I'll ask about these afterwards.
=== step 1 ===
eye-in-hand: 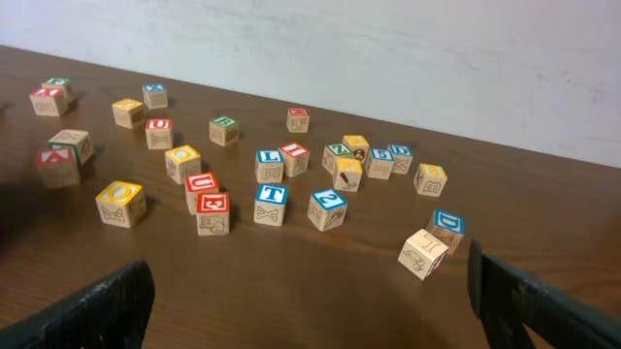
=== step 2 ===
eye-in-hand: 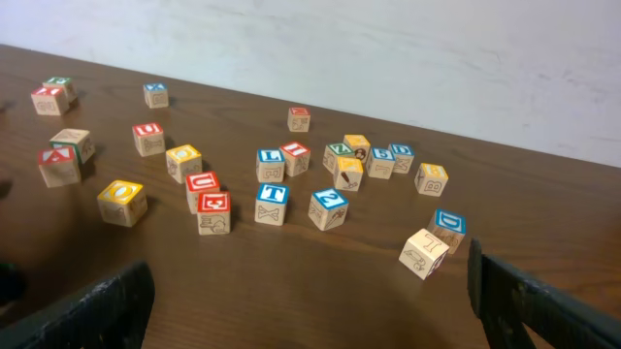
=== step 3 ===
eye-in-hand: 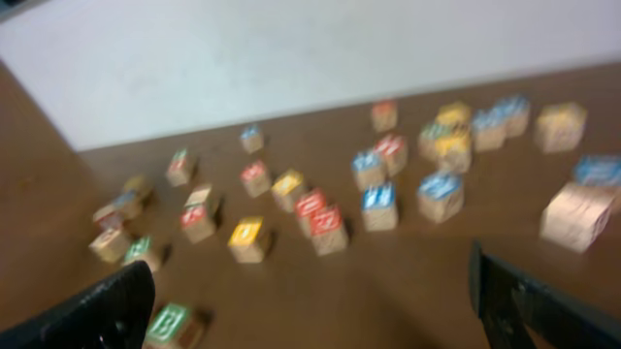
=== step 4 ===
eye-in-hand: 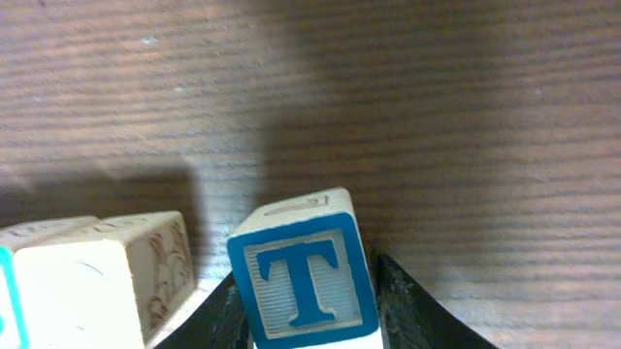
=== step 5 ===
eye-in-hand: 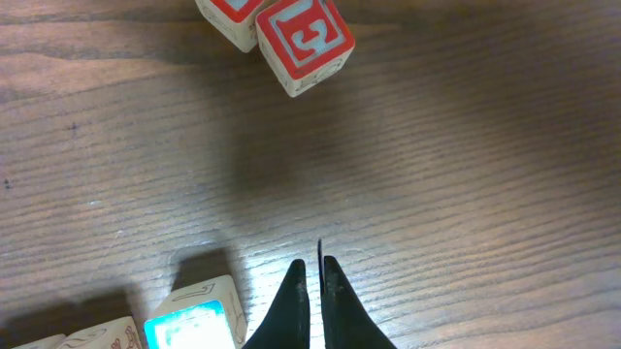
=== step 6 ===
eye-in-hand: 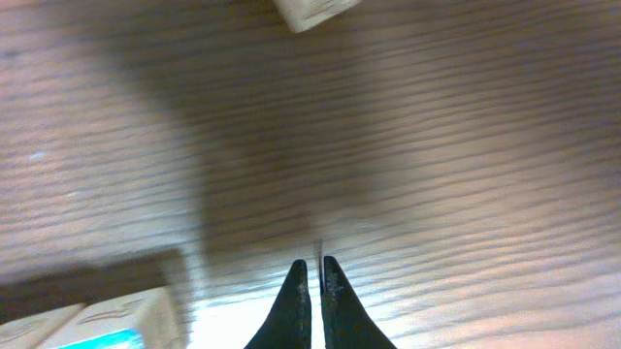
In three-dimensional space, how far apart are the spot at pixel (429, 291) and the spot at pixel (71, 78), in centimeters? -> 15.9 centimeters
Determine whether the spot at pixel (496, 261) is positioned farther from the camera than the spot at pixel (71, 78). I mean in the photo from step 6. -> Yes
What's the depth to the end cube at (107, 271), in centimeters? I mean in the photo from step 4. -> 7.5 centimeters
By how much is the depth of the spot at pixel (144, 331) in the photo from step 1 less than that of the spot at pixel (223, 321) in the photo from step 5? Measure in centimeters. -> 2.9 centimeters
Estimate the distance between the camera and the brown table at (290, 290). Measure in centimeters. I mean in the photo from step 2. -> 27.1 centimeters
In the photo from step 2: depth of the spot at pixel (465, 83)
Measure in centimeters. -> 54.8 centimeters
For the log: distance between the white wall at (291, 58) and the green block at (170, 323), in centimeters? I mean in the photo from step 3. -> 48.9 centimeters
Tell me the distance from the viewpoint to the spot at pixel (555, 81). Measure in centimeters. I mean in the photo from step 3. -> 46.5 centimeters
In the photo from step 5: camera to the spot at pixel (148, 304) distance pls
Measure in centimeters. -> 14.6 centimeters
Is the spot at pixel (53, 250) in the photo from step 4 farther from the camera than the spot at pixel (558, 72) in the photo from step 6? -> No
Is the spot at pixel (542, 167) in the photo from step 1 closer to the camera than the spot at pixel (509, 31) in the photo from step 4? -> No
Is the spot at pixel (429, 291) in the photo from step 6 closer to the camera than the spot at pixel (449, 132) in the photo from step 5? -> Yes
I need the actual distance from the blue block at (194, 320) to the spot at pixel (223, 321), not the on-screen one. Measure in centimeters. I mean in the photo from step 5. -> 1.1 centimeters
